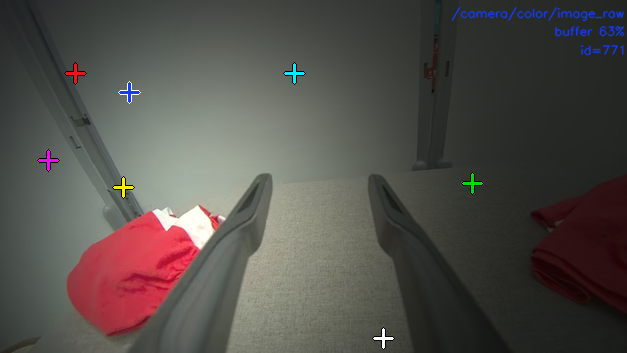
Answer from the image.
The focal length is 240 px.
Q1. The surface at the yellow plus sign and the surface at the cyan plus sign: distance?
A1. 27.2 inches

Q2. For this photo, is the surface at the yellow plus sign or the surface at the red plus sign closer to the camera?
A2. the surface at the red plus sign

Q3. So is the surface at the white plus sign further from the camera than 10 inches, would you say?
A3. no

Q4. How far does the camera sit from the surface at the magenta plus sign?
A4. 21.7 inches

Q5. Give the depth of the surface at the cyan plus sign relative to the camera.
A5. 23.6 inches

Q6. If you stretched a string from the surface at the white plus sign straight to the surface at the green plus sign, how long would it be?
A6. 9.9 inches

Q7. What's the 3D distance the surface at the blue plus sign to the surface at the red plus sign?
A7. 6.3 inches

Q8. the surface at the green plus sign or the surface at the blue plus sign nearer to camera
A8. the surface at the green plus sign

